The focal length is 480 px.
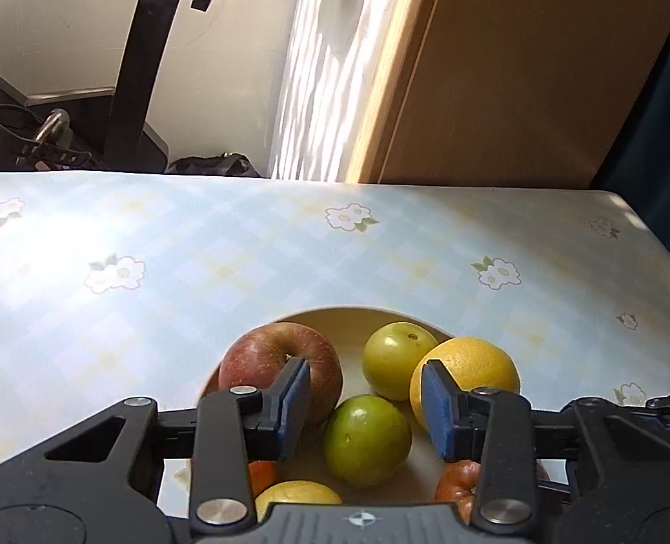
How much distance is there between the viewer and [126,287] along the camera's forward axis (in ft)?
1.041

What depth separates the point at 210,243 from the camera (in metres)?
0.365

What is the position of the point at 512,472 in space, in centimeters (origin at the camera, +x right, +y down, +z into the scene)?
(2.8, 3.3, 7.0)

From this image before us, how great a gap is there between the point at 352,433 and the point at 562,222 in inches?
14.86

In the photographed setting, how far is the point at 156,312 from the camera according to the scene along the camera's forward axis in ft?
1.011

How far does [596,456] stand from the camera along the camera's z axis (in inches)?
2.78

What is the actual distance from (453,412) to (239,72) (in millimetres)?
1023

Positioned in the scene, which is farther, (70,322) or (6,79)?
(6,79)

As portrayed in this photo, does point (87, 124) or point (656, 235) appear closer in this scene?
point (656, 235)

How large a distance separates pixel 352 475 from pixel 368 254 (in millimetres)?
202

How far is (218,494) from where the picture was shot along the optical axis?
0.220 feet

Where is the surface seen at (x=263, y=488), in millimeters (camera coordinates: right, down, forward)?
(-35, 101, 208)

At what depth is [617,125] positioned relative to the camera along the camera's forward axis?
50.9cm

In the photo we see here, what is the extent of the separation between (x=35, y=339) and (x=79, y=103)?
54.1cm

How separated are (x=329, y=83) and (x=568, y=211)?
38.2 cm

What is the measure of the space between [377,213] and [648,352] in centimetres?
28.4

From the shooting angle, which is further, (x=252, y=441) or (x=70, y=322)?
(x=70, y=322)

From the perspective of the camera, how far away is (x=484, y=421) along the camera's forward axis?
102mm

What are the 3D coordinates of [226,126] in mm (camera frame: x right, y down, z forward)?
(-256, -338, 1073)

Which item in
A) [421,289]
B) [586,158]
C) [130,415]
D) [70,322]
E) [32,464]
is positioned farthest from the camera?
[586,158]

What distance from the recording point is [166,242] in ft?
1.164

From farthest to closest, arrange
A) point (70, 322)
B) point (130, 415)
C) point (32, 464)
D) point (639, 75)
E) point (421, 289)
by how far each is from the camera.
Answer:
point (639, 75) > point (421, 289) > point (70, 322) > point (130, 415) > point (32, 464)

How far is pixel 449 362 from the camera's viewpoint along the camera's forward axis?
231 millimetres
